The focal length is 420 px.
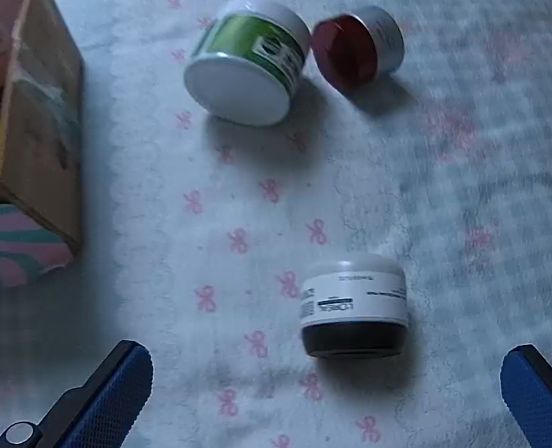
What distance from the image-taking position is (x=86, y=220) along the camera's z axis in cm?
27.8

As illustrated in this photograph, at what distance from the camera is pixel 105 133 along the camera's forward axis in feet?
0.98

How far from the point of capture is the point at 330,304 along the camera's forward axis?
8.35 inches

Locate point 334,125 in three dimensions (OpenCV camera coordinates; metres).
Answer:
(0.041, -0.071, 0.290)

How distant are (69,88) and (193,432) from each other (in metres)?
0.26

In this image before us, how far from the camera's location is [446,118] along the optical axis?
289 millimetres

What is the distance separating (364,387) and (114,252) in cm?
18.3

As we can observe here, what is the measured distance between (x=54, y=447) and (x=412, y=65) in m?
0.33

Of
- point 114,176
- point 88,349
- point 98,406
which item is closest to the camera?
point 98,406

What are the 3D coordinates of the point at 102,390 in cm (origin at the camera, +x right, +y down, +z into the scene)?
(-4.4, 4.0, 9.1)

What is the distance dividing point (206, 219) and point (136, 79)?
0.14 m

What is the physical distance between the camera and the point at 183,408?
0.762ft

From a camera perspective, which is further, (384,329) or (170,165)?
(170,165)

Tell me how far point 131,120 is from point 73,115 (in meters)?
0.05

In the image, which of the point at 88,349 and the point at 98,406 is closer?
the point at 98,406

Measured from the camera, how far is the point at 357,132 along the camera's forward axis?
0.29m

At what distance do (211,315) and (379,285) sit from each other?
10.5 centimetres

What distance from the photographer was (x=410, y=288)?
0.25m

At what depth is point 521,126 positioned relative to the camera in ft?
0.93

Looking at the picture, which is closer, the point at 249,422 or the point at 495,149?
the point at 249,422

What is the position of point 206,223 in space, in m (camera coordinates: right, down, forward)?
(-0.046, -0.001, 0.272)

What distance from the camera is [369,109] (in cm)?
29.4

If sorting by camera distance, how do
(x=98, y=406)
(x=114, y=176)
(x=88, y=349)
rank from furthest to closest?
(x=114, y=176) → (x=88, y=349) → (x=98, y=406)
